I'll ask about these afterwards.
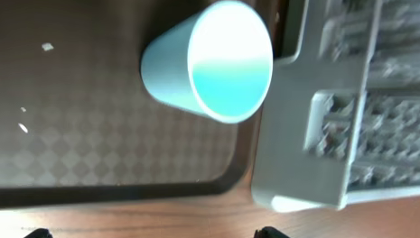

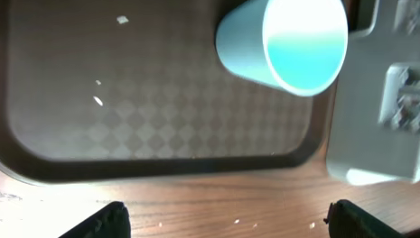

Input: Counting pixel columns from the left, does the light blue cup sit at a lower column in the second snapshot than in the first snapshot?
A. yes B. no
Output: B
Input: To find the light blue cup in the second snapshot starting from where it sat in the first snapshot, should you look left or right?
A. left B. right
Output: B
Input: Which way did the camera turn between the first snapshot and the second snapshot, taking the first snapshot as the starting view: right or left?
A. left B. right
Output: A
